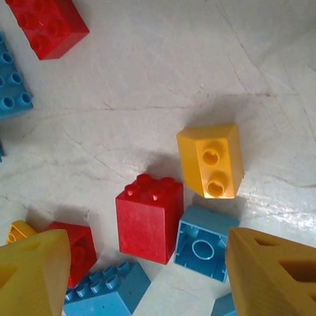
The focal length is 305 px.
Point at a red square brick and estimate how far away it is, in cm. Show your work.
Location: (149, 215)
Opposite edges: (116, 209), (178, 223)
Size in the image = √((178 − 116)² + (223 − 209)²) = 64 px
True size ≈ 3.8 cm
Depth = focal length × true size / size in the image = 305 × 3.8 / 64 = 18.1 cm
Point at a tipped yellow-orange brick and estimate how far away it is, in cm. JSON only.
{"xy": [211, 162], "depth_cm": 14.8}
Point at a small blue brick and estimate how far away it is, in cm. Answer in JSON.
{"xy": [207, 242], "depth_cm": 17.1}
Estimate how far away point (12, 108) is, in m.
0.214
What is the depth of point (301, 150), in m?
0.157
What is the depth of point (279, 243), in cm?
7.8
